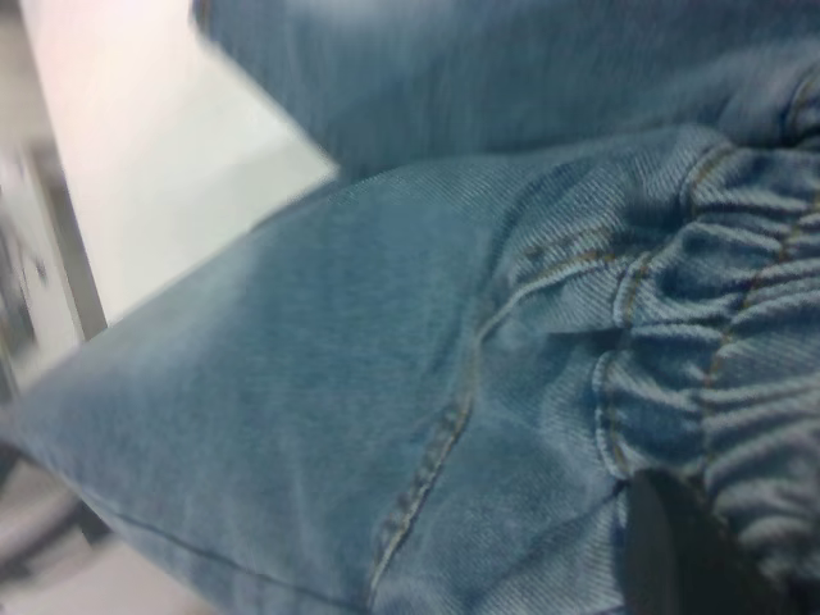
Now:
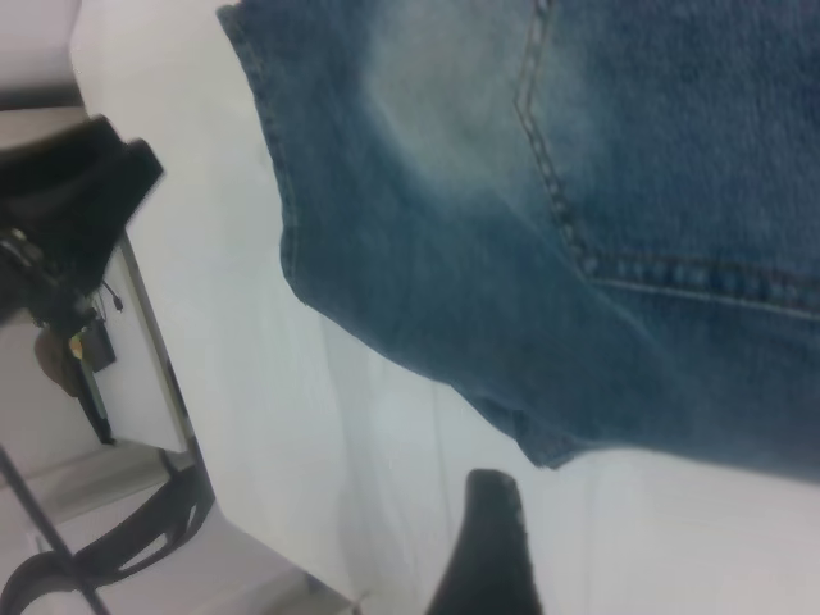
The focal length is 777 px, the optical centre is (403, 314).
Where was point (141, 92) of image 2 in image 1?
out of view
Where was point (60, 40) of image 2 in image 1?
out of view
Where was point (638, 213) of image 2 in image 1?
out of view
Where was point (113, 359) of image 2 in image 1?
[36, 346]
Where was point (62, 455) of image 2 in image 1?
out of view
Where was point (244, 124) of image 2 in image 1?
out of view
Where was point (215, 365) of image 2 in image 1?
[146, 278]
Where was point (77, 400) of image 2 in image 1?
out of view
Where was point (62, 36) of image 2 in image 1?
out of view
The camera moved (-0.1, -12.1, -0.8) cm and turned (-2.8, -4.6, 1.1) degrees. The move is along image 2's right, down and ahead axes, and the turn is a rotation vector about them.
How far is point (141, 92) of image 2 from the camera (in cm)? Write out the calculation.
Match in image 1: out of view, so can't triangulate
Estimated depth ≈ 72.7 cm
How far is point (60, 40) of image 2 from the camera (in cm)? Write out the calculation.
Match in image 1: out of view, so can't triangulate
Estimated depth ≈ 90.6 cm
